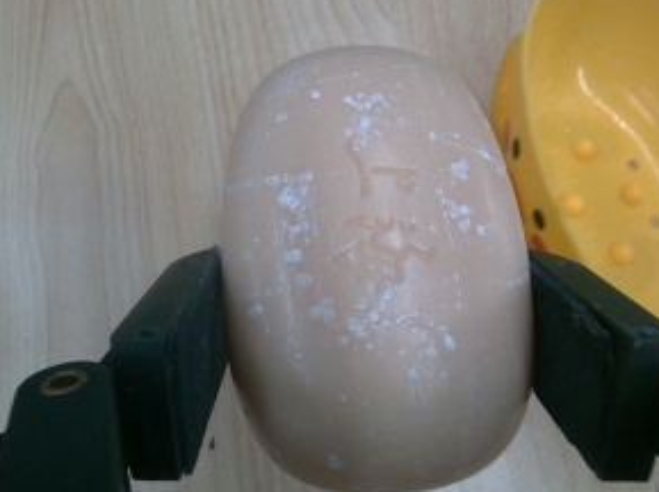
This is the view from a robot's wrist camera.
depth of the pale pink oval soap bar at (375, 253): 75 mm
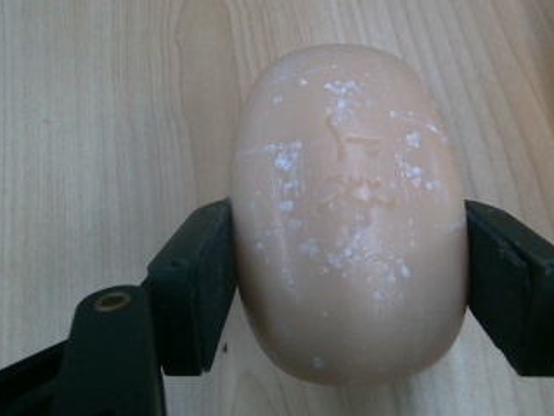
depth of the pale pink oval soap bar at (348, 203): 75 mm
